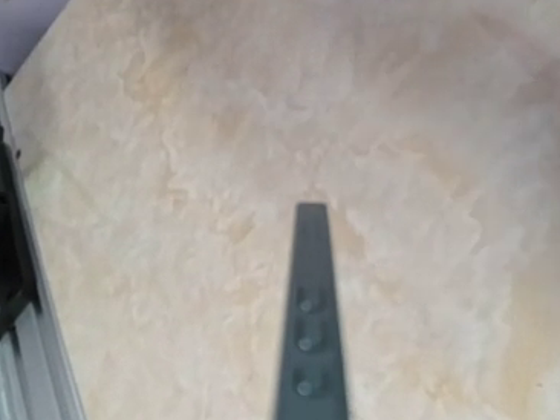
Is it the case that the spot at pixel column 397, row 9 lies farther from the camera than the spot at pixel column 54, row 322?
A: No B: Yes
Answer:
A
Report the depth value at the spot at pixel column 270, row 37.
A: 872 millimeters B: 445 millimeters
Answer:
B
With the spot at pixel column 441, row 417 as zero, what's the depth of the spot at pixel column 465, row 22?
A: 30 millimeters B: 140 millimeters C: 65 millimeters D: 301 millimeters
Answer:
C
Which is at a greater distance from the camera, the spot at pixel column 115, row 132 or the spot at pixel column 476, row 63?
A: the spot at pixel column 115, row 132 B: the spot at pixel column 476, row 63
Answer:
A
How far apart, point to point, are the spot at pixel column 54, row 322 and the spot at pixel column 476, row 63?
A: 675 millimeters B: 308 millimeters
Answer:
B
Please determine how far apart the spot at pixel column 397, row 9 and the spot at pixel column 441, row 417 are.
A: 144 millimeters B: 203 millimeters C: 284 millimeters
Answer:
B
